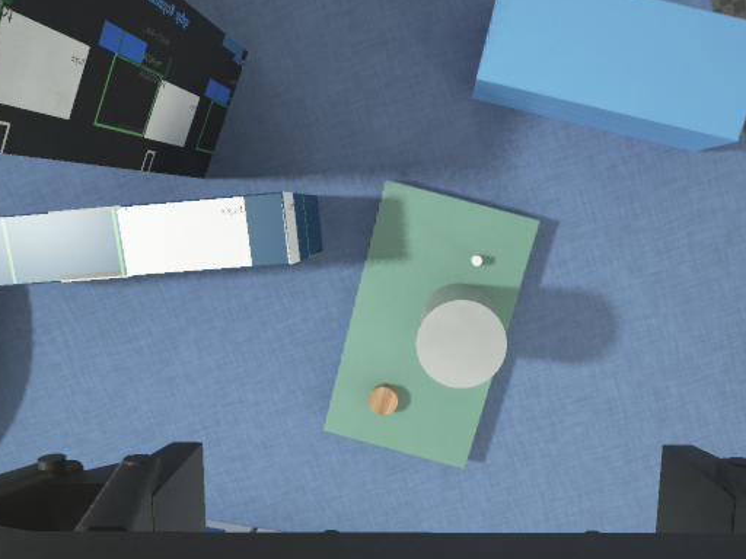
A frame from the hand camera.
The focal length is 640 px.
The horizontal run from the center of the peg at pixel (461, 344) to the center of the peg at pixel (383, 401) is 0.063 metres.
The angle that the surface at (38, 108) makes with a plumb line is 0°.
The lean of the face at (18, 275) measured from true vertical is 89°.
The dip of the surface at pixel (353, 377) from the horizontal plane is 0°.
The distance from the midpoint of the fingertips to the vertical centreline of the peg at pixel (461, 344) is 0.011 metres.
